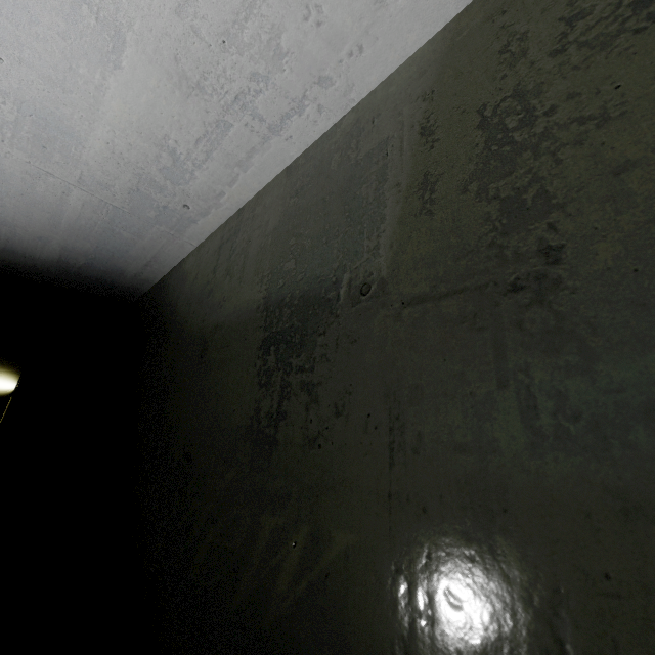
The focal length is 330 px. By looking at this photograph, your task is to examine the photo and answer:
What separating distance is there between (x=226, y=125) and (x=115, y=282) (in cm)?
211

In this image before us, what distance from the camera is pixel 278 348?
1.20 meters

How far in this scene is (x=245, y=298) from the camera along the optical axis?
1.53m

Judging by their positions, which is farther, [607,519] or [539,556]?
[539,556]

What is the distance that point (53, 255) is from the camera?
2604 mm

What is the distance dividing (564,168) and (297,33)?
42.4 inches

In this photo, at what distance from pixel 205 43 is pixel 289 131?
0.44m

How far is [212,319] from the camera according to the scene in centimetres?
173

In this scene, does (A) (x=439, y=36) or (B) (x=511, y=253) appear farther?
(A) (x=439, y=36)

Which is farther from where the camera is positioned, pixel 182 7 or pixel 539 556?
pixel 182 7

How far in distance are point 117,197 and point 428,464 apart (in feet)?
7.37

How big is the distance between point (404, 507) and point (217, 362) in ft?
3.59

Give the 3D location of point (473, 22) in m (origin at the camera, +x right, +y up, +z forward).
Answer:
(0.46, 0.96, 1.03)

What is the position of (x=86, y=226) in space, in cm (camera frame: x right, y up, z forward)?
(-166, 69, 225)

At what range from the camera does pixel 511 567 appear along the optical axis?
1.74 feet

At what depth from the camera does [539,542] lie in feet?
1.69

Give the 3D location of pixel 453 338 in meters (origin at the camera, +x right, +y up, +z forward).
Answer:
(0.28, -0.02, 0.73)

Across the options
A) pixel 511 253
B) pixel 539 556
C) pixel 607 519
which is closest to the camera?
pixel 607 519

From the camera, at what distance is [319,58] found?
1256 mm

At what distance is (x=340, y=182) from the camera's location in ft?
4.17

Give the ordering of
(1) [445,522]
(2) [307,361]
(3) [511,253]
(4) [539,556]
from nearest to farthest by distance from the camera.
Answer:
(4) [539,556] < (1) [445,522] < (3) [511,253] < (2) [307,361]

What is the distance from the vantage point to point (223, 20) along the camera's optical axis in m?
1.16

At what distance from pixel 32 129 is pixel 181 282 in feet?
3.47
